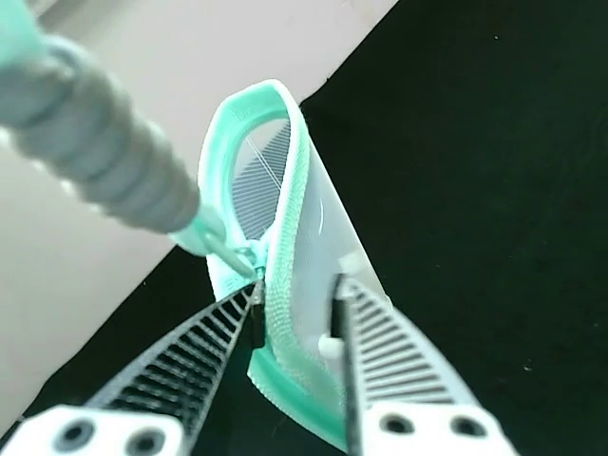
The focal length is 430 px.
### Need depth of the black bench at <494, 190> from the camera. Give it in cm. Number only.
35.4

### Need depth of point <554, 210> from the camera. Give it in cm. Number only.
32.1

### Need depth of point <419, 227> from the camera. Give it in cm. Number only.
36.7

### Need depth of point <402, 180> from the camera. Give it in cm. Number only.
40.1

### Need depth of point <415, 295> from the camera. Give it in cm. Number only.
33.6

